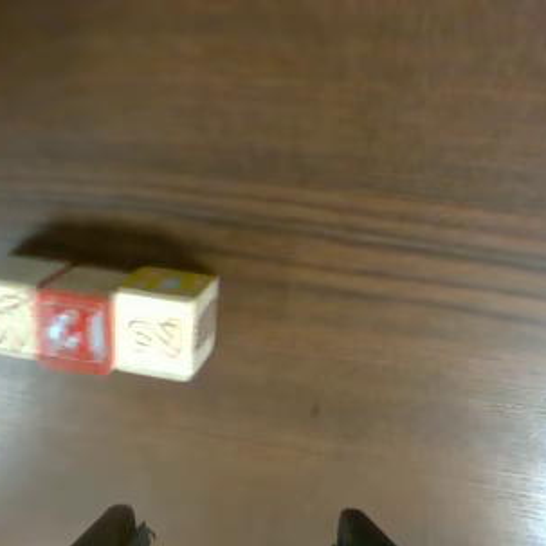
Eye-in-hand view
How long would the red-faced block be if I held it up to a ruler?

0.041 meters

